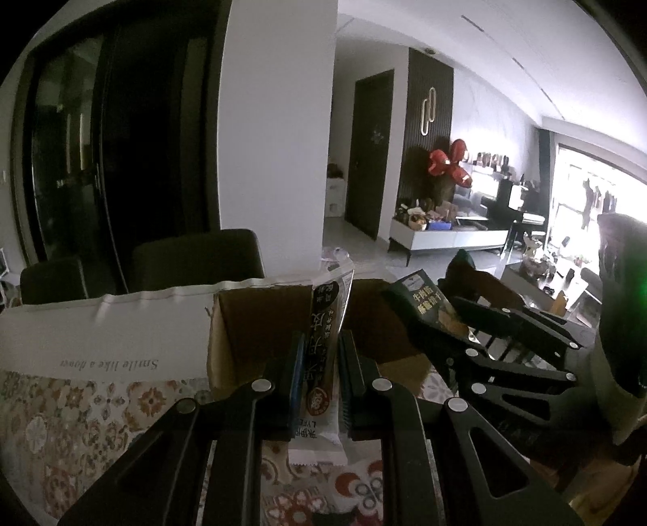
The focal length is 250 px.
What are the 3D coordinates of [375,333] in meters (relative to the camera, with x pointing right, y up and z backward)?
(0.080, -0.084, -0.350)

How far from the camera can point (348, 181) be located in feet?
10.990

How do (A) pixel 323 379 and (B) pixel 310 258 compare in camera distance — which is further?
(B) pixel 310 258

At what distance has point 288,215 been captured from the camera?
1.367m

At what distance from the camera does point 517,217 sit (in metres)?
2.662

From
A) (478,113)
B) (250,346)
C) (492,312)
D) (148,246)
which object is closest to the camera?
(492,312)

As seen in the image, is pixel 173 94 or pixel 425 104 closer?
pixel 173 94

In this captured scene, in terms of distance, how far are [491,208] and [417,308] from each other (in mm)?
3840

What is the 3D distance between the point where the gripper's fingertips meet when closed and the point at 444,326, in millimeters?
85

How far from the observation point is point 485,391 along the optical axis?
0.082 m

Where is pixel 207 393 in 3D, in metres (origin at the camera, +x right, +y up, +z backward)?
(-0.171, -0.178, -0.319)

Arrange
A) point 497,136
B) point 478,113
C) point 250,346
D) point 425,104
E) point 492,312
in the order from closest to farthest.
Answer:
point 492,312 < point 250,346 < point 425,104 < point 478,113 < point 497,136

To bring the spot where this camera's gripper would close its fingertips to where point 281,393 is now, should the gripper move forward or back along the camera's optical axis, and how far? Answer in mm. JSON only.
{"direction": "back", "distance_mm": 48}

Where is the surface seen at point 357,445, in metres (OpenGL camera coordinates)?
(0.049, -0.222, -0.268)

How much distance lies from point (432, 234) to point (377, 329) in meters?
2.229

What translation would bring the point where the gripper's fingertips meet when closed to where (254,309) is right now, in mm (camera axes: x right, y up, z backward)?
(-85, -9, -184)

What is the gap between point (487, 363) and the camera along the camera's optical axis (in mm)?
98

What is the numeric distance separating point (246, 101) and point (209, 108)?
0.612 feet

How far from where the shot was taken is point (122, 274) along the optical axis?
123.9cm

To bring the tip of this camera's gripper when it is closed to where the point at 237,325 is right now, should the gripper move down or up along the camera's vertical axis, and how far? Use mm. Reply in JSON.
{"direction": "down", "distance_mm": 33}

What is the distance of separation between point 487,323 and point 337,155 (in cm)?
387.1

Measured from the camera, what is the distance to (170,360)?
1.183 ft

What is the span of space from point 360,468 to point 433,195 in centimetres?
277.4

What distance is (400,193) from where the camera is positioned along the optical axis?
241.2 centimetres

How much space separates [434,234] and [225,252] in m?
2.190

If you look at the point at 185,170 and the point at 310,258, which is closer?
the point at 185,170

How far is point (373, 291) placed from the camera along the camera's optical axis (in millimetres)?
345
